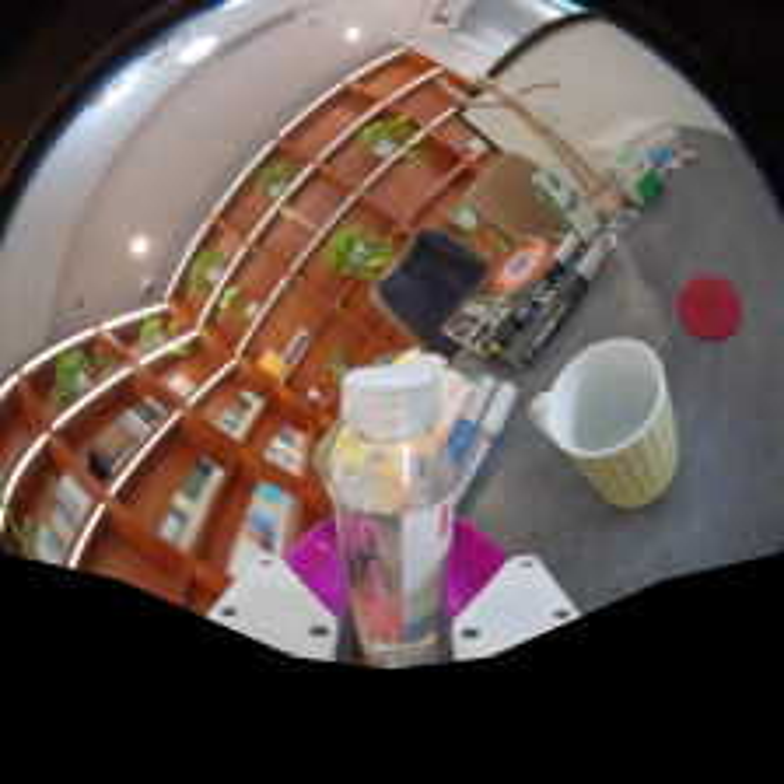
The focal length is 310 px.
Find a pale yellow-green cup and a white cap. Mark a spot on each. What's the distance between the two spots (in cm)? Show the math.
Pale yellow-green cup: at (610, 411), depth: about 17.3 cm
White cap: at (390, 397), depth: about 8.7 cm
Offset across the image: about 15.3 cm
Depth offset = 17.3 - 8.7 = 8.6 cm
Total distance = sqrt(offset across the image^2 + depth offset^2) = sqrt(15.3^2 + 8.6^2) = 17.6 cm
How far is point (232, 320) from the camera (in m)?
2.189
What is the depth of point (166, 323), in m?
1.942
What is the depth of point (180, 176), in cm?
134.7
